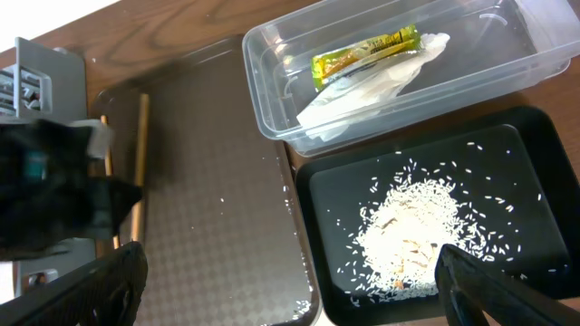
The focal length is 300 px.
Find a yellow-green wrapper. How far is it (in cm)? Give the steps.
Position in the image: (331, 62)
Opposite edges: (313, 75), (417, 30)
Apparent size = sqrt((417 - 313)^2 + (75 - 30)^2) = 113 px
Physical size: about 13.3 cm
Depth = focal length * physical size / apparent size = 300 * 13.3 / 113 = 35.3 cm
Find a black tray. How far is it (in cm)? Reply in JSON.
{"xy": [530, 171], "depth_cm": 32.1}
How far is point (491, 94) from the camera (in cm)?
31.9
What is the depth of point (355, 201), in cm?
36.1
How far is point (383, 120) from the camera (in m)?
0.32
